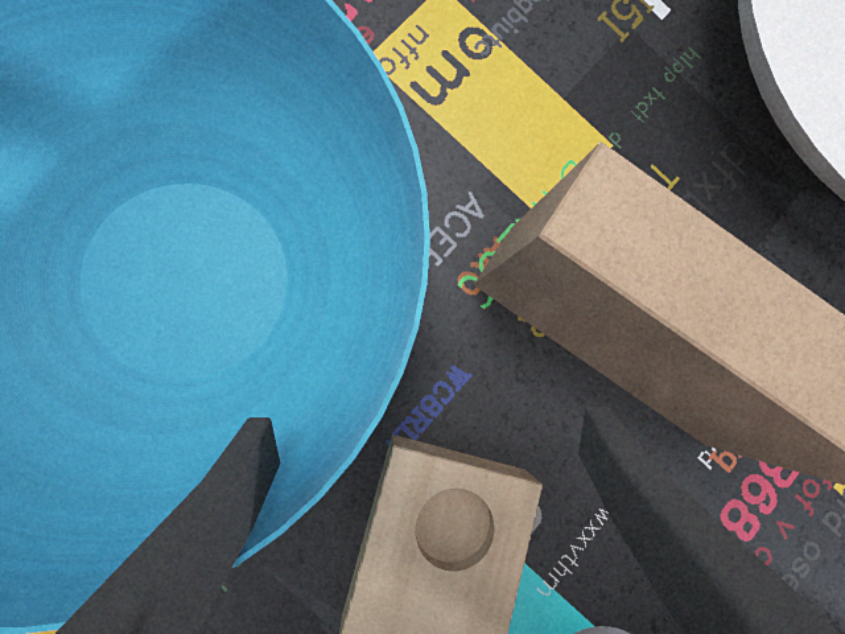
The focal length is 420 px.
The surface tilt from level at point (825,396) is 0°.
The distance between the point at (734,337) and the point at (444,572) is 10.9 centimeters.
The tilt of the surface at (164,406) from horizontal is 33°.
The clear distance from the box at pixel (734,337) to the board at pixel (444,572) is 4.8 centimeters.
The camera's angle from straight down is 7°.
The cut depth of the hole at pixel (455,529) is 0.6 centimeters.
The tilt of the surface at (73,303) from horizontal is 33°.
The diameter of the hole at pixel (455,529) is 2.6 centimeters.
